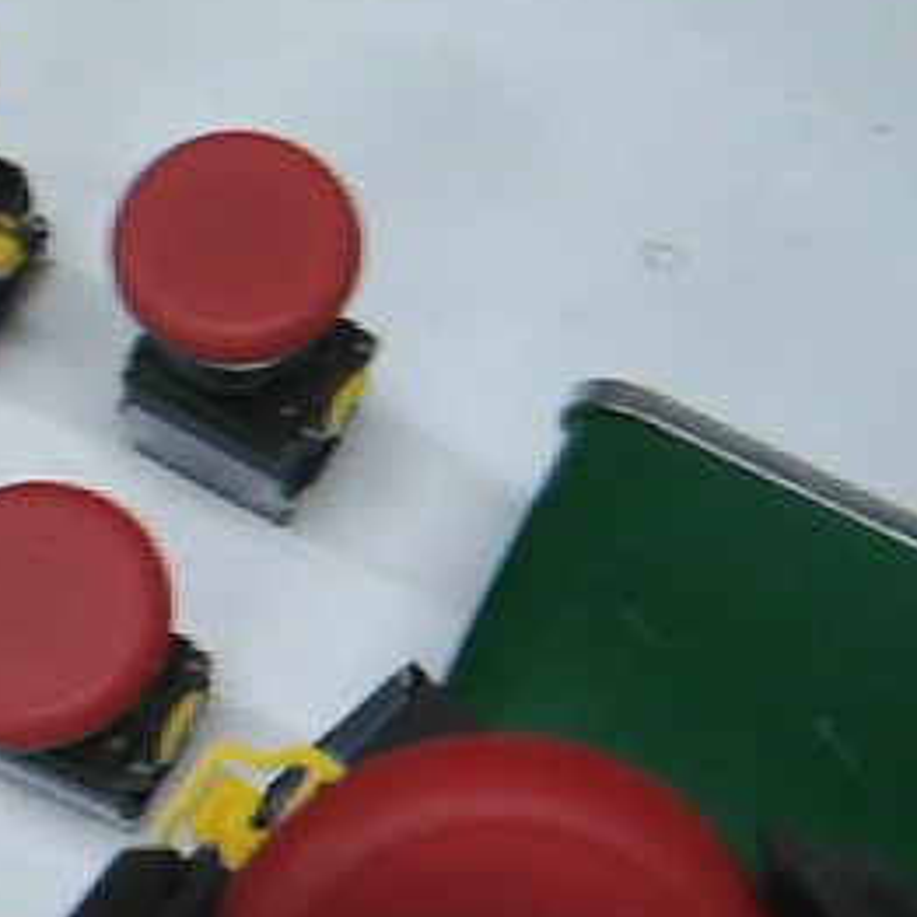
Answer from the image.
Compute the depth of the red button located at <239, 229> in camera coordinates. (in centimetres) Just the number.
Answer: 26.2
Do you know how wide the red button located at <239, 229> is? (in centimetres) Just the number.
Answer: 3.7
